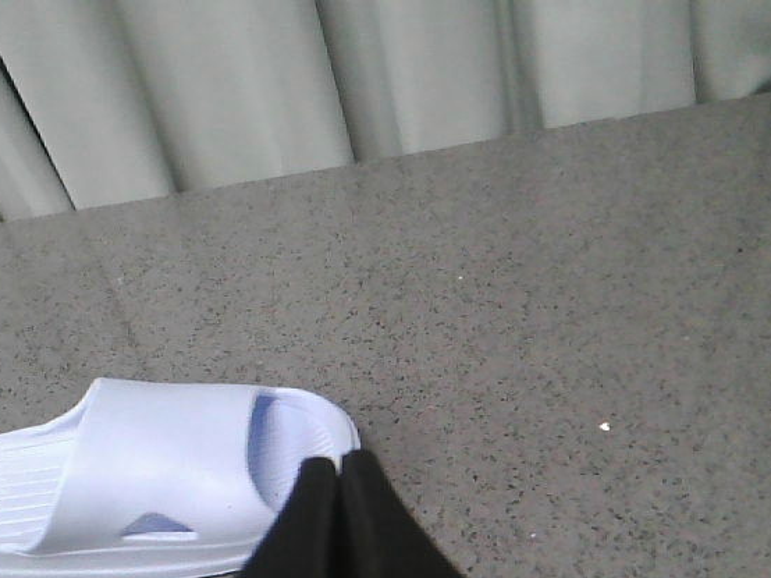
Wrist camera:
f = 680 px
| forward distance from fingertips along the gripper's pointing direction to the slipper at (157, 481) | 0.149 m |
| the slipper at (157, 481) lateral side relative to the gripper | Left |
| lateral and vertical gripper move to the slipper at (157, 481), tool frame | 0.076 m left, 0.094 m down |
